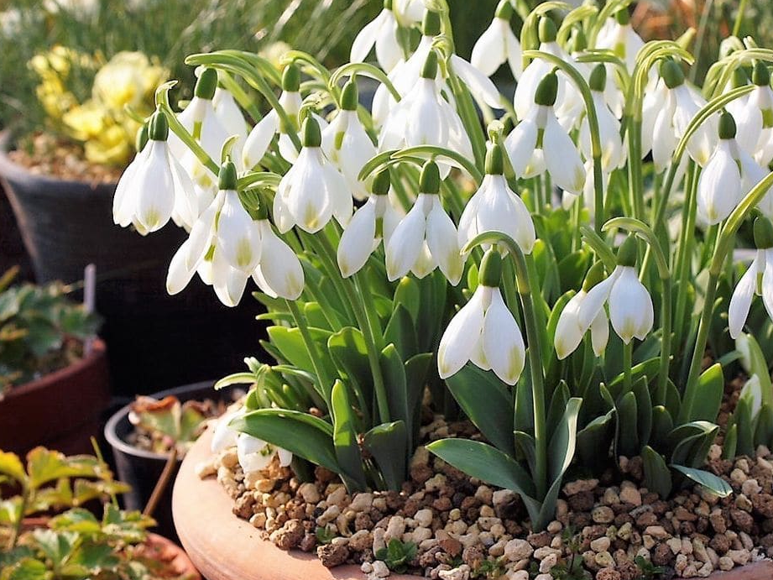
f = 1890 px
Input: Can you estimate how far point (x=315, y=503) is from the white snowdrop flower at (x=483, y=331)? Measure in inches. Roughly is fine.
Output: 5 inches
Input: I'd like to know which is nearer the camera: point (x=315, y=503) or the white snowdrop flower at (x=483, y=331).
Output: the white snowdrop flower at (x=483, y=331)
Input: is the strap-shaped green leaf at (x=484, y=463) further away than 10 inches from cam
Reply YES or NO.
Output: YES
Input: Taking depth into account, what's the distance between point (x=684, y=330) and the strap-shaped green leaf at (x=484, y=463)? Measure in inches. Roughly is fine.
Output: 4 inches
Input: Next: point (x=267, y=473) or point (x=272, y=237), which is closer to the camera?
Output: point (x=272, y=237)
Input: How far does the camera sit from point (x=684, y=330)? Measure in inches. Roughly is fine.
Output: 24 inches
